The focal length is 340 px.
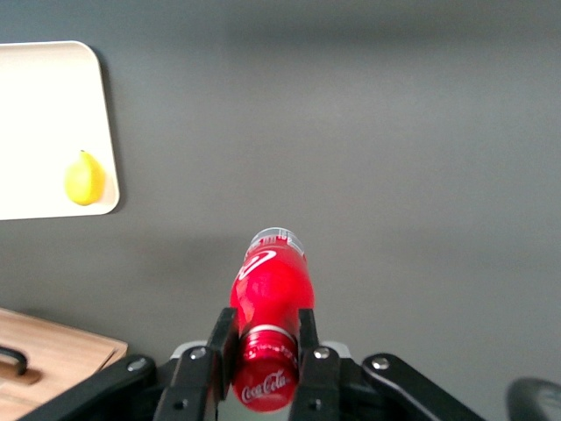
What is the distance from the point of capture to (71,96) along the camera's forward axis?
0.517 m

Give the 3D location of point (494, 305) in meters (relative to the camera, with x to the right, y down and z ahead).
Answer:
(0.384, 0.173, 0.610)

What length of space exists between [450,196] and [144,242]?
523 millimetres

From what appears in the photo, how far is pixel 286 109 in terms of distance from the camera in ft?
1.739

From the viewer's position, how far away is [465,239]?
0.582 metres

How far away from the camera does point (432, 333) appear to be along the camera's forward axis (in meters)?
0.619

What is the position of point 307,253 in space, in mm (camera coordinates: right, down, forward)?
(39, 72, 579)

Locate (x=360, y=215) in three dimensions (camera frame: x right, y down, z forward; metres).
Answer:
(0.128, 0.007, 0.569)

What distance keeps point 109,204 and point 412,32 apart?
1.807 feet

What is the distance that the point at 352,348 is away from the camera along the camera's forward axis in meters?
0.621

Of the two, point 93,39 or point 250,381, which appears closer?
point 250,381

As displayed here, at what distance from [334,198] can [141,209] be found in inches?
12.59

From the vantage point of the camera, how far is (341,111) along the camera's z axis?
53.3 cm

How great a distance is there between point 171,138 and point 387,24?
375 mm

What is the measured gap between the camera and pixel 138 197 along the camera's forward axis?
1.817 feet

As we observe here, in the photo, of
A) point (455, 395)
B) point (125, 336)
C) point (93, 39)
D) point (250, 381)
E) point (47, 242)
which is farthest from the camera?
point (455, 395)

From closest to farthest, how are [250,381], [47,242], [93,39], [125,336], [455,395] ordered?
[250,381] → [93,39] → [47,242] → [125,336] → [455,395]

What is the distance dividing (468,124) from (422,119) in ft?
0.248

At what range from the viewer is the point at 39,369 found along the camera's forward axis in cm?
49.8

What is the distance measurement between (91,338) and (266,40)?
579mm

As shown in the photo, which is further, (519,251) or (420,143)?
(519,251)

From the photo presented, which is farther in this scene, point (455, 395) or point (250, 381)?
point (455, 395)

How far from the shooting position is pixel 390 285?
0.597 meters
